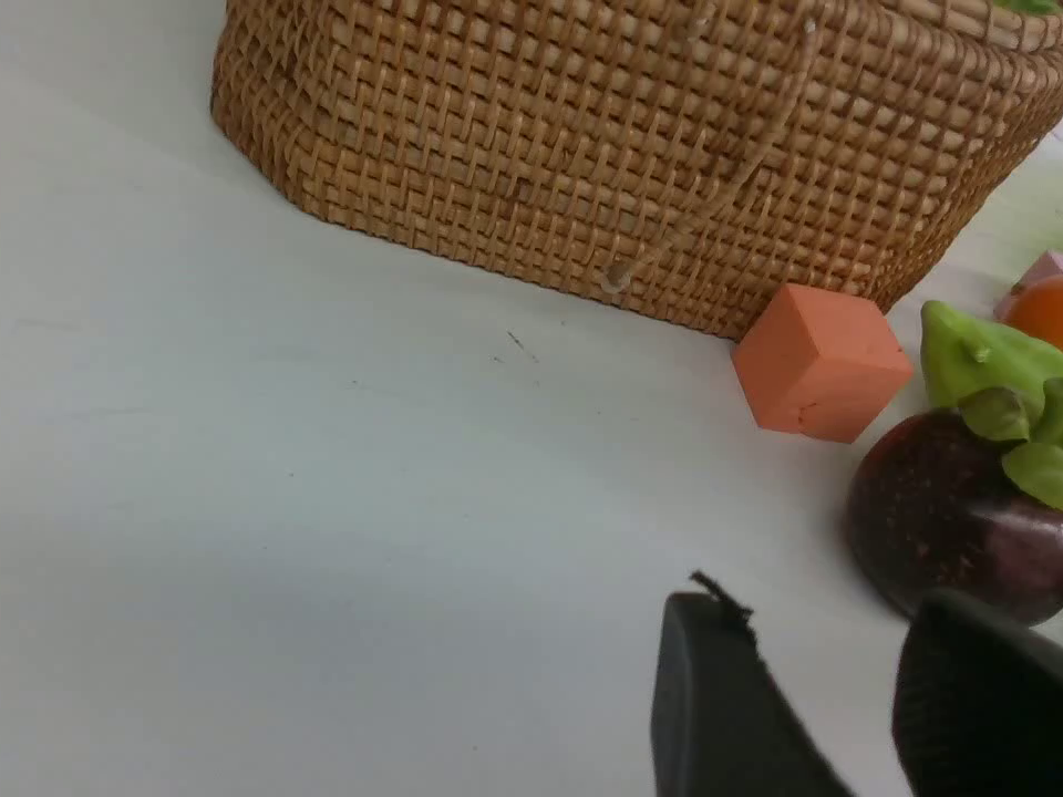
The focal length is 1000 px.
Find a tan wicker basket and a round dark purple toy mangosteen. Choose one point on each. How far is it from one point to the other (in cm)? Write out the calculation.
Tan wicker basket: pixel (602, 143), depth ≈ 29.3 cm
Round dark purple toy mangosteen: pixel (970, 520), depth ≈ 25.9 cm
Offset across the image ≈ 13.9 cm
Depth offset = 29.3 − 25.9 = 3.4 cm
Distance = √(offset across the image² + depth offset²) = √(13.9² + 3.4²) = 14.3 cm
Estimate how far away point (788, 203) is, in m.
0.306
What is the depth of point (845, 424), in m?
0.329
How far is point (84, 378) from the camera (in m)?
0.249
